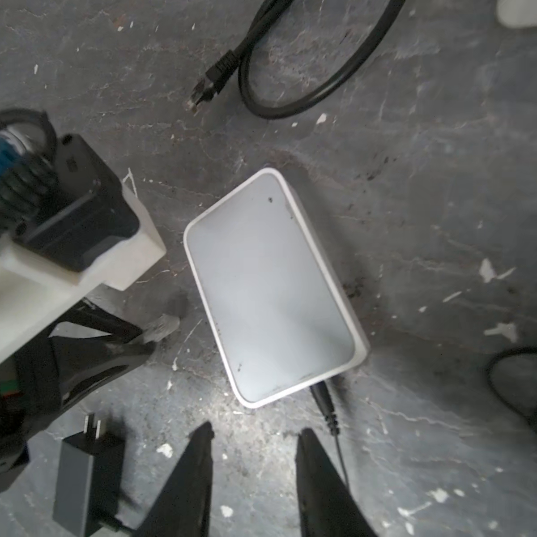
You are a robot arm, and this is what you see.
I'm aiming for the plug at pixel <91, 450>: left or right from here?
Going by the photo, left.
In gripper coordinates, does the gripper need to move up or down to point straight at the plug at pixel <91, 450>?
Move down.
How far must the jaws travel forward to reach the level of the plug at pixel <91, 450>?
I'd say 2.5 in.
